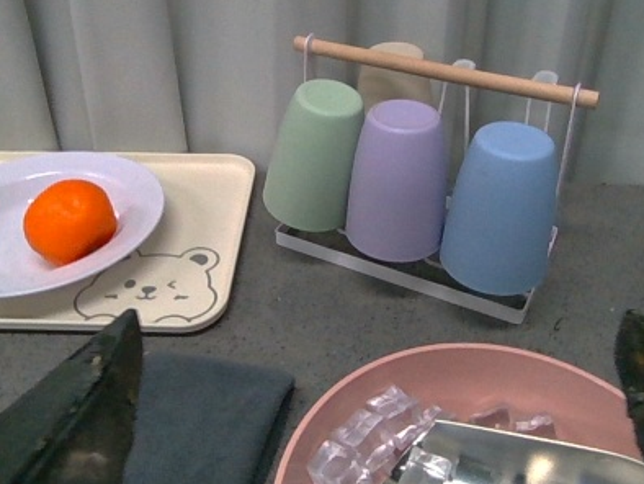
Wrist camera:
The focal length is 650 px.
Input: fingertips to the cup rack @ (427, 278), forward component along the gripper's axis only (millimetres)? No need to be exact.
Output: ~350 millimetres.
Input: For the cup rack @ (427, 278), what's the left/right correction for the gripper (millimetres)? No need to be exact.
Output: 85 millimetres right.
